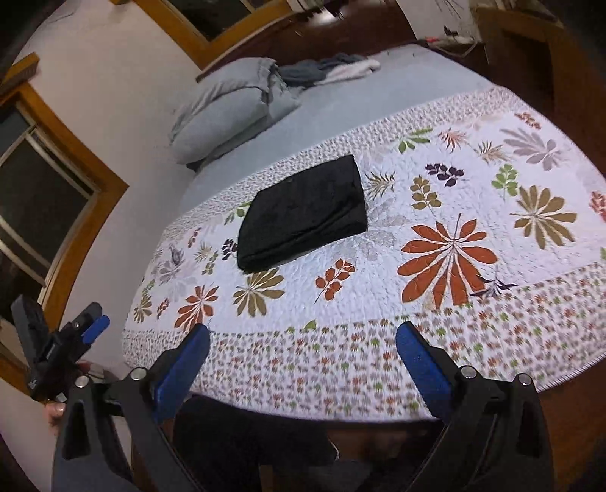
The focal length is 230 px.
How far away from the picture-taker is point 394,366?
282 millimetres

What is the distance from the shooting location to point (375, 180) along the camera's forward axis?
507mm

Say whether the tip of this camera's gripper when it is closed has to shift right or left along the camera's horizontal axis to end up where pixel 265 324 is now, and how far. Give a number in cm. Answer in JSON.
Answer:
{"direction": "left", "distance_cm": 7.5}

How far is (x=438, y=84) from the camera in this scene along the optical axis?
0.589m

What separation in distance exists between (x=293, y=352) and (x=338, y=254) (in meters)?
0.197

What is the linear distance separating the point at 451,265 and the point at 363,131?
55.0 centimetres

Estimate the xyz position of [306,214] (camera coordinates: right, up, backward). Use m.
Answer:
(0.007, 0.086, -0.467)

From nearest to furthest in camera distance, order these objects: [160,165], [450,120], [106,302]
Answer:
[450,120] < [106,302] < [160,165]

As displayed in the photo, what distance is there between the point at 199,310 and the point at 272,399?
33.8 cm

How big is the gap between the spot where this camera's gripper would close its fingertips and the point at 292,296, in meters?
0.314

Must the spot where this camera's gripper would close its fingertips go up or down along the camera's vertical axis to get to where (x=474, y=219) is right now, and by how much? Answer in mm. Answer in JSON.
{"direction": "up", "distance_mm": 101}

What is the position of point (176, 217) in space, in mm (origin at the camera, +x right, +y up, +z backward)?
(-678, 210, -1104)

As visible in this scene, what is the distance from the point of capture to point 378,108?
68.9 cm

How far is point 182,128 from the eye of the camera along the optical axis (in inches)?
43.85

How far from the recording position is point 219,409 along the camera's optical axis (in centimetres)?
37.8

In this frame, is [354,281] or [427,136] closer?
[354,281]

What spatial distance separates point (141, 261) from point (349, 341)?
1.660 meters

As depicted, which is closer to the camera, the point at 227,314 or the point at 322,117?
the point at 227,314

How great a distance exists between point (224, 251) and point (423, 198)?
55.6 centimetres

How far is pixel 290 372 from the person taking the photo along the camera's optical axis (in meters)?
0.363

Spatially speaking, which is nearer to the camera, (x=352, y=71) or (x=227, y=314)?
(x=227, y=314)

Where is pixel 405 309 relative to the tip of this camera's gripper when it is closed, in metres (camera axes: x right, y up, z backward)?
(0.151, -0.040, -0.184)

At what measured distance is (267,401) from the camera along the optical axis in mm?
357

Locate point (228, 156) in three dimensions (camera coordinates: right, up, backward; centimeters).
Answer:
(-43.1, 58.7, -121.4)

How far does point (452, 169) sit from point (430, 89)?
0.516 metres

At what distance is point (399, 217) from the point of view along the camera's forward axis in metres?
0.408

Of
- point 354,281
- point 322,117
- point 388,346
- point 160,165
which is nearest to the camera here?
point 388,346
